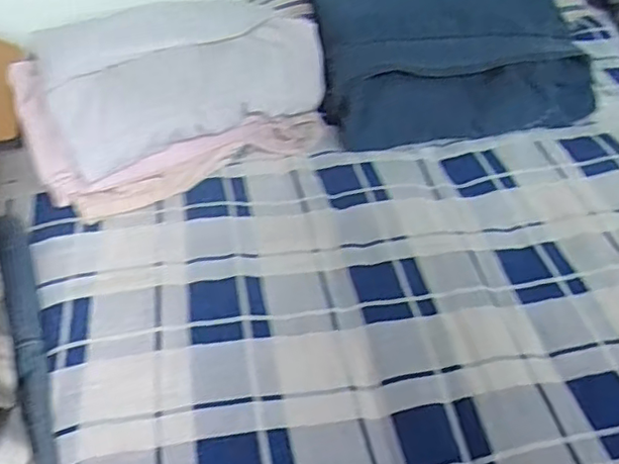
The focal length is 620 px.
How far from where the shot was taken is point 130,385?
481 millimetres

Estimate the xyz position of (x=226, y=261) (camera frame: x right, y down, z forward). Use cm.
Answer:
(-7.7, 2.7, 58.4)

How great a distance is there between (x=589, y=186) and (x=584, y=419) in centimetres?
30.8

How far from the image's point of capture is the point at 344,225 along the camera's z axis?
638 millimetres

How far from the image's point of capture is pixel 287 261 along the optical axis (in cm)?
59.5

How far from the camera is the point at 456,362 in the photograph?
516mm

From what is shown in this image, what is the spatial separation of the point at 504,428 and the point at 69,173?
45.7 cm

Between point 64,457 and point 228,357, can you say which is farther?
point 228,357

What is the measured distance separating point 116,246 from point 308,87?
28.4 cm

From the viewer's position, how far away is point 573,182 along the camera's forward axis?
69.9 centimetres

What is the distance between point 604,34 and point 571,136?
0.333 m

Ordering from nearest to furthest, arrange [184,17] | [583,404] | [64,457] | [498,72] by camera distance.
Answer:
1. [64,457]
2. [583,404]
3. [184,17]
4. [498,72]

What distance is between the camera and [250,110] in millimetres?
682

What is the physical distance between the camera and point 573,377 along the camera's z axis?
50.5 cm

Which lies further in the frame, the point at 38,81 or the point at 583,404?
the point at 38,81

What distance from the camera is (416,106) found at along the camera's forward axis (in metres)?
0.737

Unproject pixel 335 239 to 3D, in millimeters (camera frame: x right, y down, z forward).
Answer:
(26, 7, 623)

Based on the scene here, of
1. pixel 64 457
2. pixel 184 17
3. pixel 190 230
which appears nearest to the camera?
pixel 64 457

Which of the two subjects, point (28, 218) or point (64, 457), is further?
point (28, 218)

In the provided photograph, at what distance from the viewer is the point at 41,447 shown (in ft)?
1.441

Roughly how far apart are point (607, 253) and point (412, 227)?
0.194m

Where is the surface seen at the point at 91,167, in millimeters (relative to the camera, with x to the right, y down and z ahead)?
(-216, -64, 619)

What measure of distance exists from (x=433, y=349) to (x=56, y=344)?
31.0cm
